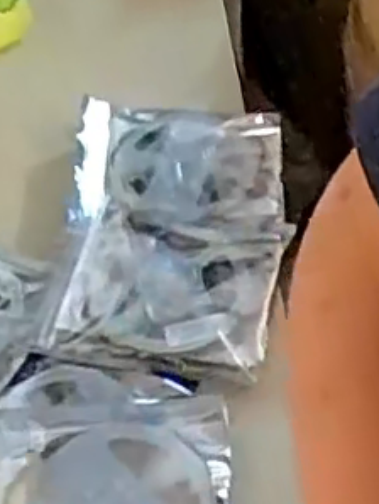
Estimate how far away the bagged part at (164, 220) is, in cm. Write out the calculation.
Edges: (185, 110), (185, 376)
Actual size ≈ 17.9 cm
Size in pixels = 376 - 110 = 266 px
Focal length ≈ 1000 px
Depth = focal length · actual size / size in pixels = 1000 · 17.9 / 266 = 67.3 cm
